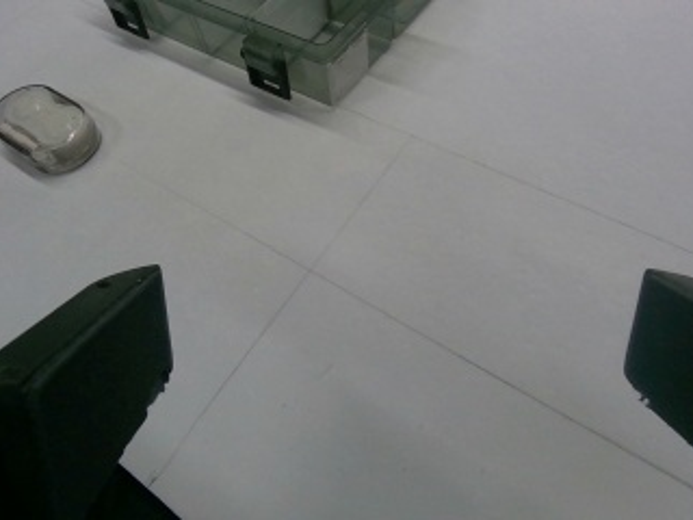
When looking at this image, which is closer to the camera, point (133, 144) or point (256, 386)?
point (256, 386)

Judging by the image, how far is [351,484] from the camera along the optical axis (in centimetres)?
17.6

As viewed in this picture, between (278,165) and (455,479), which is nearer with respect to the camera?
(455,479)

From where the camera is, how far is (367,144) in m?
0.25

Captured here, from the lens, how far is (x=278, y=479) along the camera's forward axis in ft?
0.59

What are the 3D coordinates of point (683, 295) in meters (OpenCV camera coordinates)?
(0.056, 0.006, 0.077)

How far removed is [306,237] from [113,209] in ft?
0.35

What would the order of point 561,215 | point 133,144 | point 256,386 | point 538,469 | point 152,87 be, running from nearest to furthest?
point 538,469
point 256,386
point 561,215
point 133,144
point 152,87

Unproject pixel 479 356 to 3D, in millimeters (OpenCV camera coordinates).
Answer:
(55, 39, 192)

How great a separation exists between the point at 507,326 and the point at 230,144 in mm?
172

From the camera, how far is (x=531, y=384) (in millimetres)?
185

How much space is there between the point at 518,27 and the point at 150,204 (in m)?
0.24

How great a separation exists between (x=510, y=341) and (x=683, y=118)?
156mm

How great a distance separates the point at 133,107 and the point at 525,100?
0.744 ft

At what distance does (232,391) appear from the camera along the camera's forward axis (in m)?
0.20

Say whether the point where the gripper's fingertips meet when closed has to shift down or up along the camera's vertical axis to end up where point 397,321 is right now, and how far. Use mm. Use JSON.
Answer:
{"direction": "down", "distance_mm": 20}

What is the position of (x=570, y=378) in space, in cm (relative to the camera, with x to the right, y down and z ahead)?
(8.9, 4.7, 18.5)

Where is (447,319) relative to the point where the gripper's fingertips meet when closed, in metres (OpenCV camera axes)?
(0.033, 0.019, 0.089)

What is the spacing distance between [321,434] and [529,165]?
0.528ft

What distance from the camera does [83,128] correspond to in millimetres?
256

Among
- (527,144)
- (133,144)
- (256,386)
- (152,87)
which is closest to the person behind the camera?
(256,386)

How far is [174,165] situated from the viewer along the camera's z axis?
257mm

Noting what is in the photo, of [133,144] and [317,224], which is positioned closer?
[317,224]

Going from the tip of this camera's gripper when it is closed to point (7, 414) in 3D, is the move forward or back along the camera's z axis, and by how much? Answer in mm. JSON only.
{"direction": "back", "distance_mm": 57}

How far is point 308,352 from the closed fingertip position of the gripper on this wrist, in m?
0.10

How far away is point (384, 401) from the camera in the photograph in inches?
7.40

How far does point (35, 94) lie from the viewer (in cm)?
27.0
